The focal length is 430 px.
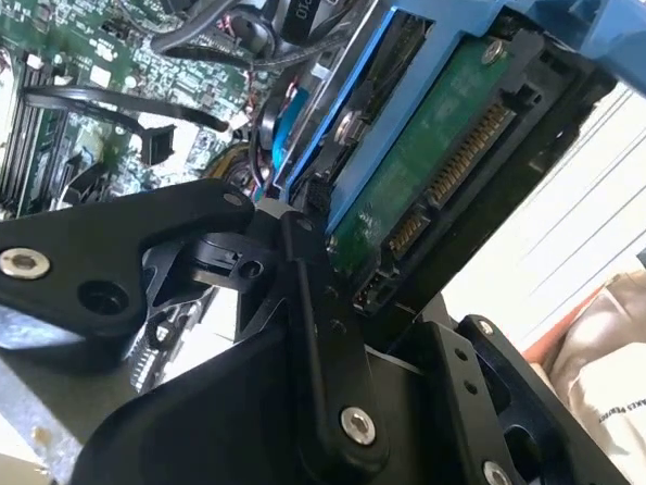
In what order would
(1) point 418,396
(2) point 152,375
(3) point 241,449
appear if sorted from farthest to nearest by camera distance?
(2) point 152,375, (1) point 418,396, (3) point 241,449

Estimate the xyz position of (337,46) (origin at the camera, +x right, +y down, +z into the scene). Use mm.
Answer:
(7, -99, 214)

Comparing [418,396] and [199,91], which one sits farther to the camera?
[199,91]

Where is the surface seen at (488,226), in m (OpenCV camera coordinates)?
(0.036, -0.003, 0.093)

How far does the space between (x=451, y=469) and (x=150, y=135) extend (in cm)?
15.6

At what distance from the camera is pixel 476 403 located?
0.081 meters

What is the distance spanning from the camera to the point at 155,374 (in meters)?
0.409

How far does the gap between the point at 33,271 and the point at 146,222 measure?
0.079 feet

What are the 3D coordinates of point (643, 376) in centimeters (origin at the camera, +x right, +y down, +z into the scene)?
(38.3, 16.0, 50.6)

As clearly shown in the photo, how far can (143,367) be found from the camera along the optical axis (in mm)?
405

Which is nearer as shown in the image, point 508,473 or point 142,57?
point 508,473

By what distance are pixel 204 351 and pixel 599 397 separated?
520 millimetres

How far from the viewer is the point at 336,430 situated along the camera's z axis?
0.062 m

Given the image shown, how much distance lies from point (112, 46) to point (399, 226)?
310 millimetres

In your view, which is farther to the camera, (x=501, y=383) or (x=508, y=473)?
(x=501, y=383)

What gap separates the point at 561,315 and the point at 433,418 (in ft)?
1.515

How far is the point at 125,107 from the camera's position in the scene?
21.9cm

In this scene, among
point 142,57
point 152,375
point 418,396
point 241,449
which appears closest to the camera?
point 241,449

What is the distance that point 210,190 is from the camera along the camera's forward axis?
104 millimetres

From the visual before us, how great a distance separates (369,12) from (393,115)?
0.288 ft

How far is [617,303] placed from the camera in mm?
558

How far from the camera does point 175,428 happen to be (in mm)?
59

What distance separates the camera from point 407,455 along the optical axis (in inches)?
2.86
